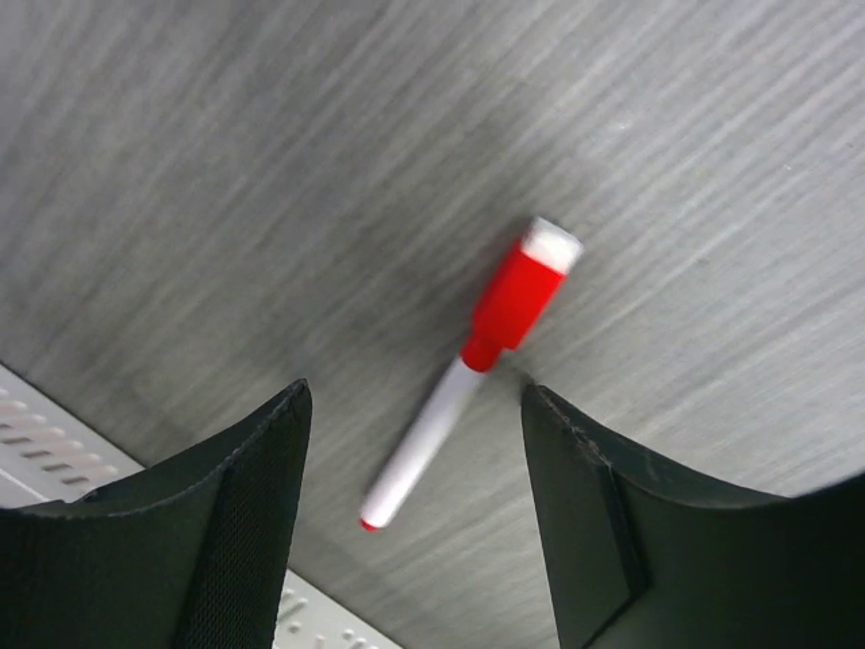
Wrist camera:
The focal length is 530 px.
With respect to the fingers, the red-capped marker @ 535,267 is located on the right.
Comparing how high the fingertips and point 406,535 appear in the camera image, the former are higher.
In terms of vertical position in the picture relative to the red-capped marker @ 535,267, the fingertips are further down.
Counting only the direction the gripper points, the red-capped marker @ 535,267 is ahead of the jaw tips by 0.8 centimeters.
